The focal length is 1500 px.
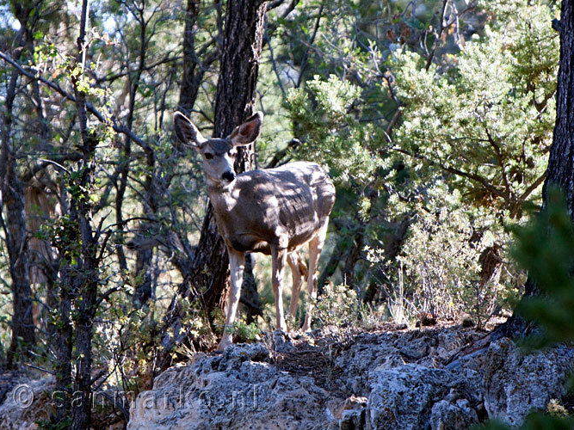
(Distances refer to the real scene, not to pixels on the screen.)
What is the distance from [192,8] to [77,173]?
1656 cm

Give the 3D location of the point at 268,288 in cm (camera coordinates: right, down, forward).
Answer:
(-47, 192, 3925)

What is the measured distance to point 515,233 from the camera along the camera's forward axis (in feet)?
22.8

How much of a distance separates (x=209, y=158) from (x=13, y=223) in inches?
511

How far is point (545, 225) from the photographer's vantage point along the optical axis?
6.60m

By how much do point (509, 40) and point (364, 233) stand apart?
224 inches

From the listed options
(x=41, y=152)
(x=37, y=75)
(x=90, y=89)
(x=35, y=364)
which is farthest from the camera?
(x=41, y=152)

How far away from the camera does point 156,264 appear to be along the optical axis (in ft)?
89.9

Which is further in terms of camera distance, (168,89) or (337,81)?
(168,89)

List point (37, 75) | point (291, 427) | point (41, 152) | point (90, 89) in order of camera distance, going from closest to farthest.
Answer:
1. point (291, 427)
2. point (90, 89)
3. point (37, 75)
4. point (41, 152)

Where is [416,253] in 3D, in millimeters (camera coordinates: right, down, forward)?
(1389, 409, 16079)

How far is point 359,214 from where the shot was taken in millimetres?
26564

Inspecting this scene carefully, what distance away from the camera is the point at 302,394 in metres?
11.8

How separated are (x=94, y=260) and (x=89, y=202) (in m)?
0.58

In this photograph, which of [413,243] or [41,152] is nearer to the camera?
[413,243]

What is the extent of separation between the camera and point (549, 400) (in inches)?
372

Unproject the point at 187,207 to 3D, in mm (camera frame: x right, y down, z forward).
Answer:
(-1845, -135, 27795)

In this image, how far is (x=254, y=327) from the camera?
53.1 ft

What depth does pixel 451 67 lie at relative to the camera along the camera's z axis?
28971mm

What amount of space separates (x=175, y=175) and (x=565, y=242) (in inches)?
738

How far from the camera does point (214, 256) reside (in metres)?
18.0

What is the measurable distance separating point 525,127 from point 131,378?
6.07 meters
